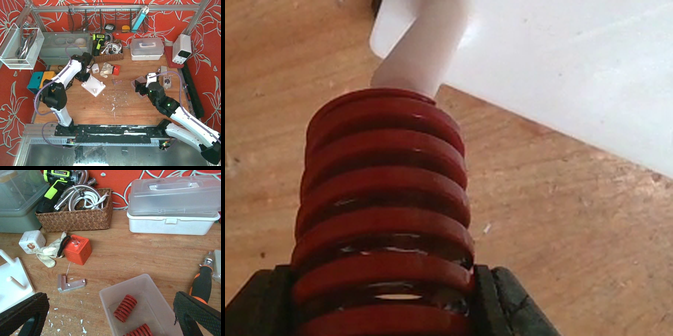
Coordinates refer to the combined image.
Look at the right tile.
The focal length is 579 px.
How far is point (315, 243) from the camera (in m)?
0.086
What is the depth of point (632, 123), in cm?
17.2
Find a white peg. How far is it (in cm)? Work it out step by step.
Pixel: (421, 45)
Edges: (406, 32), (451, 56)
Apparent size = sqrt((451 - 406)^2 + (56 - 32)^2) = 51 px
Actual size ≈ 1.3 cm
Distance from the camera = focal length * actual size / apparent size = 579 * 1.3 / 51 = 14.8 cm
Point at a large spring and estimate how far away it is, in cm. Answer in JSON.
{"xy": [384, 219], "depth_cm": 8.5}
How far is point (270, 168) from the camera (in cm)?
23.1
